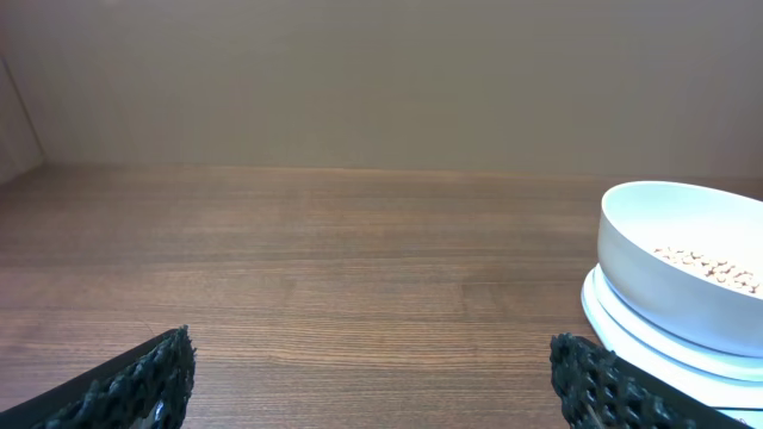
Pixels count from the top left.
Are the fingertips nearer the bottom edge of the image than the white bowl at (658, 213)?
Yes.
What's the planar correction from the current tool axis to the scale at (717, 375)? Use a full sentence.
Relative to where the gripper currently aims, the scale at (717, 375) lies 231mm right and 144mm down.
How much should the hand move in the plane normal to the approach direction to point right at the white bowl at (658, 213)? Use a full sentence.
In the end effector's frame, pointing the fingers straight at the white bowl at (658, 213) calls for a shift of 257mm right and 84mm down.
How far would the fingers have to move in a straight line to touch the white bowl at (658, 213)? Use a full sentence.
From the fingertips, the distance to the white bowl at (658, 213) comes to 370mm.
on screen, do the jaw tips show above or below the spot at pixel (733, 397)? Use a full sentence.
The jaw tips appear above the spot at pixel (733, 397) in the image.
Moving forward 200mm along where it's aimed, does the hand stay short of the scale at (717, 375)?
no
